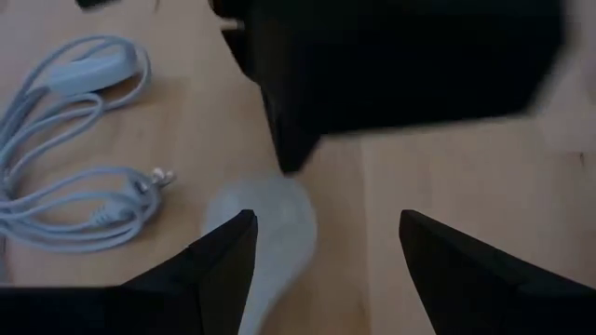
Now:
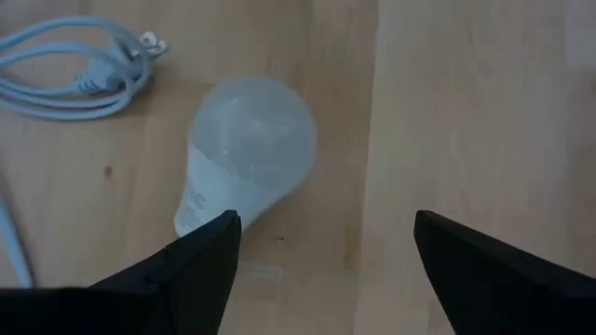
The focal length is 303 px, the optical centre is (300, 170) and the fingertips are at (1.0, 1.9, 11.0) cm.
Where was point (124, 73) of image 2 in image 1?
[135, 206]
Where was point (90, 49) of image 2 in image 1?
[108, 192]
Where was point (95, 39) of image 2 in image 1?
[111, 184]
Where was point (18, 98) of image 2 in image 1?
[47, 237]
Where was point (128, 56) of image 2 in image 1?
[139, 191]
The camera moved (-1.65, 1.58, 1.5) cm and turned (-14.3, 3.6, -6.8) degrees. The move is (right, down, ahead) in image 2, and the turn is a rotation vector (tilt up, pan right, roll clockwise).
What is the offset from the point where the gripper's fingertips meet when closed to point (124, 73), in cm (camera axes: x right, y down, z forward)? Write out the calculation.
In image 1: (135, 206)
Lens distortion: small
With the camera's turn undone = (135, 206) rotated by (14.3, -3.6, 6.8) degrees = (109, 108)
Parallax in y = 108 − 73 = 35 px
Pixels from centre = 108 − 170 = -62 px
Depth = (focal length × move down − pixels from centre × move ahead) ÷ parallax = (303 × 1.58 − (-62) × 1.5) ÷ 35 = (478.74 − (-93)) ÷ 35 = 571.74 ÷ 35 = 16.3 cm
Right of the camera ≈ -9.6 cm
Down from the camera ≈ -5.3 cm
Offset = (right, down, depth) − fingertips = (-9.6, -5.3, 16.3) − (1.0, 1.9, 11.0) = (-10.6, -7.2, 5.3) cm
Between the fingers? no
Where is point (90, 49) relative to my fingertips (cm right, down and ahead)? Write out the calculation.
In image 1: (108, 192)
Lens distortion: small
With the camera's turn undone = (108, 192) rotated by (14.3, -3.6, 6.8) degrees = (78, 89)
Parallax in y = 89 − 49 = 40 px
Pixels from centre = 89 − 170 = -81 px
Depth = (focal length × move down − pixels from centre × move ahead) ÷ parallax = (303 × 1.58 − (-81) × 1.5) ÷ 40 = (478.74 − (-121.5)) ÷ 40 = 600.24 ÷ 40 = 15.0 cm
Right of the camera ≈ -10.5 cm
Down from the camera ≈ -6.1 cm
Offset = (right, down, depth) − fingertips = (-10.5, -6.1, 15.0) − (1.0, 1.9, 11.0) = (-11.5, -8.0, 4.0) cm
Between the fingers? no
